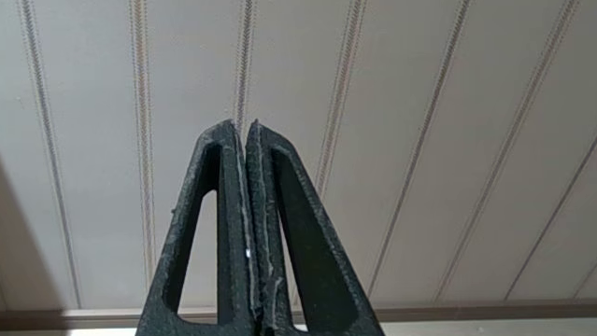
proximity winner the spot at (594, 91) vs the spot at (368, 2) = spot at (368, 2)
camera depth of the spot at (35, 86) (centimetres) = 52
the spot at (451, 221) ↔ the spot at (81, 183) distance (centimetres) = 39
estimated 3D distance, the spot at (594, 91) to the spot at (462, 69) (centimetres) = 12
depth to the spot at (259, 7) (centimetres) = 49
viewer distance to the spot at (451, 221) (centimetres) = 67
the spot at (462, 69) depth (centimetres) = 54
